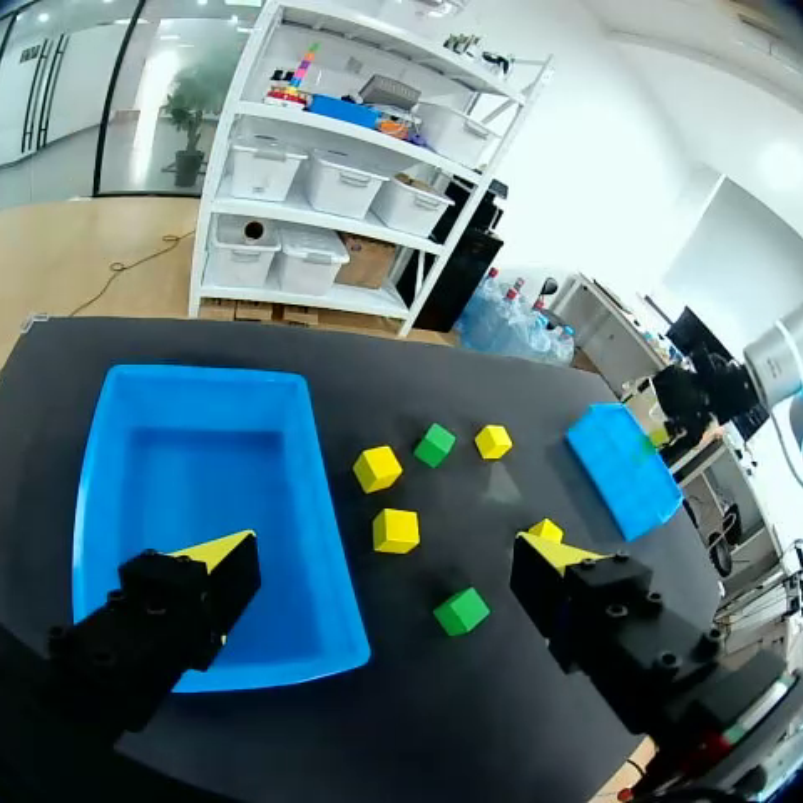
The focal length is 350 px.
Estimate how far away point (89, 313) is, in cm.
110.1
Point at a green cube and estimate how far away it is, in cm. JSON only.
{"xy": [462, 611], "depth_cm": 24.7}
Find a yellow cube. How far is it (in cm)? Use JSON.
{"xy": [395, 531], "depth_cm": 27.9}
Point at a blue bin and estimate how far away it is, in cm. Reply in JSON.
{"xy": [633, 480], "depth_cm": 42.4}
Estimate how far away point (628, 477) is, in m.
0.43
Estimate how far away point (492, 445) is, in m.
0.41
